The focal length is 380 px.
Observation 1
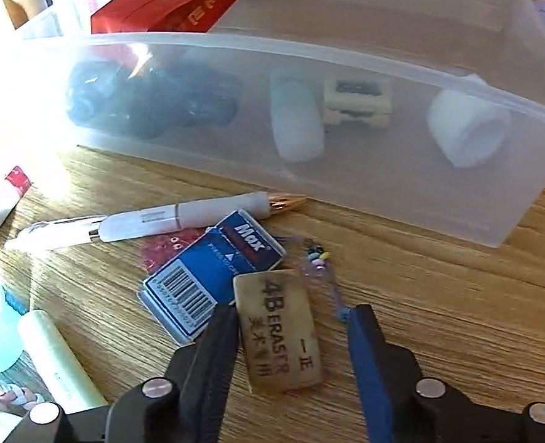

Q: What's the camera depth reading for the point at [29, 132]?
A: approximately 22.2 centimeters
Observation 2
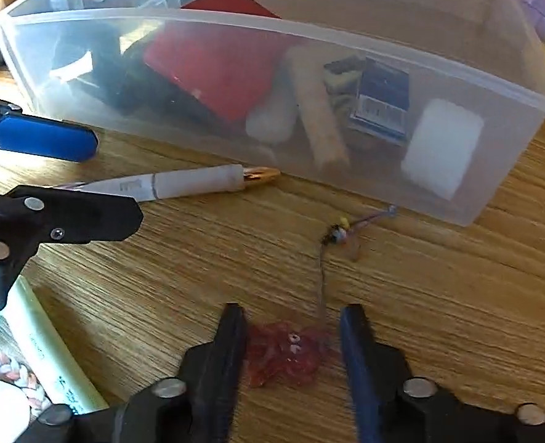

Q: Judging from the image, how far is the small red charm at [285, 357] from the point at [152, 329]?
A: approximately 4.8 centimeters
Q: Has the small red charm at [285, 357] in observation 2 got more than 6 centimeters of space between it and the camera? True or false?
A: true
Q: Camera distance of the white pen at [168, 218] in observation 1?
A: approximately 15.2 centimeters
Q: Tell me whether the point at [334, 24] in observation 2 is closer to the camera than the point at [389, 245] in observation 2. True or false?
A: false
